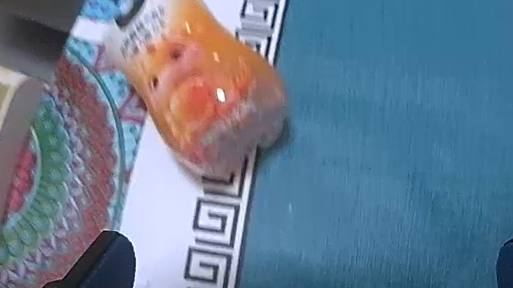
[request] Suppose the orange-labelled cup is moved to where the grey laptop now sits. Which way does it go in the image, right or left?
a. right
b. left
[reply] b. left
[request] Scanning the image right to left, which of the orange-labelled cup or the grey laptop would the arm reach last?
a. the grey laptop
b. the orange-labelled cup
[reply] a. the grey laptop
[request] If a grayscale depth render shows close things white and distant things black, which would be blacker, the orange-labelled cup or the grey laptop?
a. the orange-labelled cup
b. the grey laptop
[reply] b. the grey laptop
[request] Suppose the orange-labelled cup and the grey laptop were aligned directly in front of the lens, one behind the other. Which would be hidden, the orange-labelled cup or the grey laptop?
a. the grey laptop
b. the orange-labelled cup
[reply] a. the grey laptop
